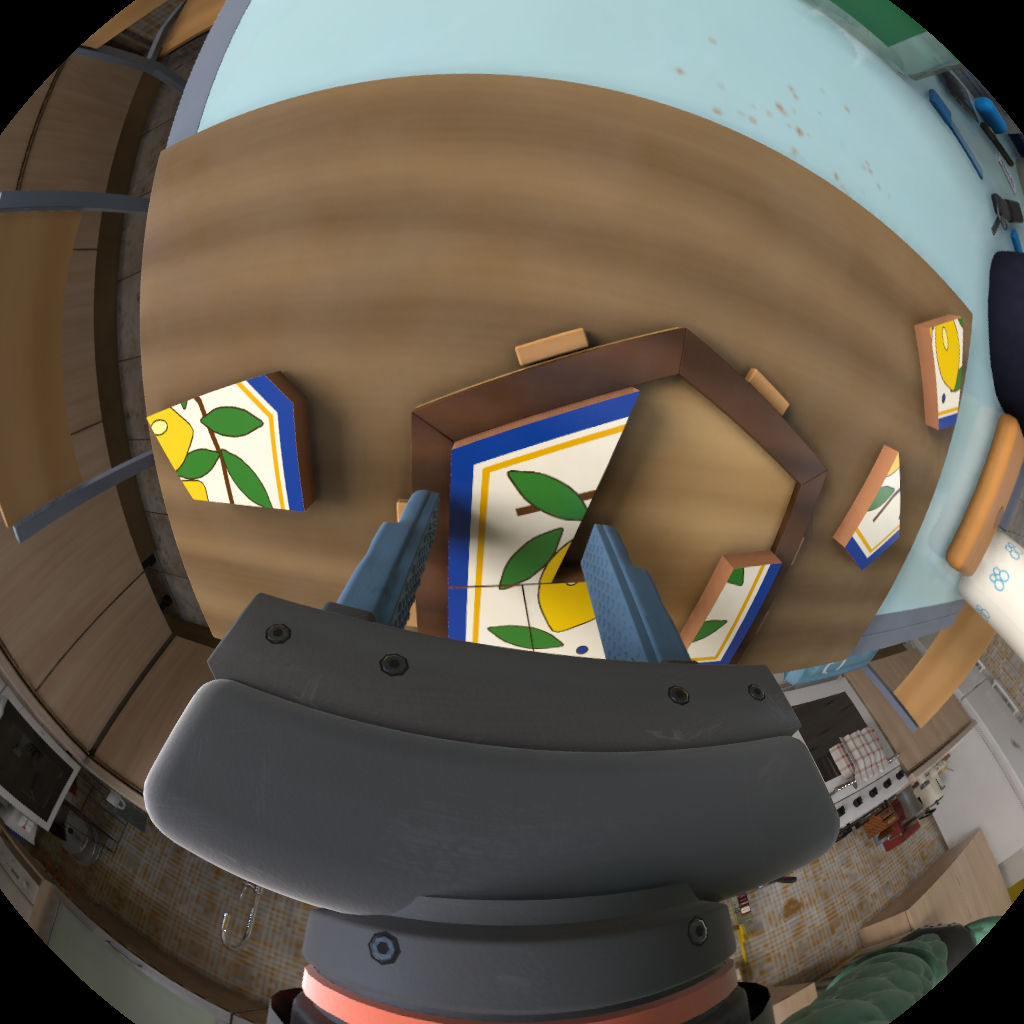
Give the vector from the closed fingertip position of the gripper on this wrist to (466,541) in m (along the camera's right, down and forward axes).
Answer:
(-0.020, 0.005, 0.005)

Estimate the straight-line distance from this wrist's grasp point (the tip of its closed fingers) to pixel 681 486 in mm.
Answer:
79

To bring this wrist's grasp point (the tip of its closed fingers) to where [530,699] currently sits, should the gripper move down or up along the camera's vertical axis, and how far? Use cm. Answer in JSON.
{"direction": "down", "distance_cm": 2.2}

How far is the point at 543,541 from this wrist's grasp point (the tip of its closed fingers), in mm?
14

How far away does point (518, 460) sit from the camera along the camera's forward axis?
0.467 feet

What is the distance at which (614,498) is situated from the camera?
0.539 feet

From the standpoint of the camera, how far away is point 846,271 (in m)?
0.11

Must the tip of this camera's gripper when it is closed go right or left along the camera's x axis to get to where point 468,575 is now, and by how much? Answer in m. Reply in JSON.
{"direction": "left", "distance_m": 0.020}

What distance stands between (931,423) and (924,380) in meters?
0.03

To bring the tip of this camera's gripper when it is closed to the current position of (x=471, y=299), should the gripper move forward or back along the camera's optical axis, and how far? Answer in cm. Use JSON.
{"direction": "back", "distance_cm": 2.0}

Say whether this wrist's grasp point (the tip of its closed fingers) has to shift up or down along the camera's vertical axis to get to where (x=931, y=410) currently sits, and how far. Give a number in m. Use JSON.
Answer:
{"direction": "up", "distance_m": 0.074}

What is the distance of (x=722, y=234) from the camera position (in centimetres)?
11.6

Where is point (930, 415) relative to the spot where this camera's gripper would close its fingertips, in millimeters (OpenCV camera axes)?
(279, -72, -14)

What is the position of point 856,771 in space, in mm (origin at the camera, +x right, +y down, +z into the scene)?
(1275, 961, 763)

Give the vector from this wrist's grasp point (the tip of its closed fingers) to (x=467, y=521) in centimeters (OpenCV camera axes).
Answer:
(-1.9, -0.3, 0.1)

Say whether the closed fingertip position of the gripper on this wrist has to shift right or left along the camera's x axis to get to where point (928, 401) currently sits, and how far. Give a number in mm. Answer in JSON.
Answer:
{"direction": "right", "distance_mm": 273}

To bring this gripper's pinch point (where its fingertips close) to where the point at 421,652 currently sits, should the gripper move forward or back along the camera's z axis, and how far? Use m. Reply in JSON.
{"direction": "back", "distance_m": 0.093}

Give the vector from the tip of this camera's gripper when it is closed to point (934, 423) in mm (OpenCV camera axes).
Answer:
(281, -66, -15)
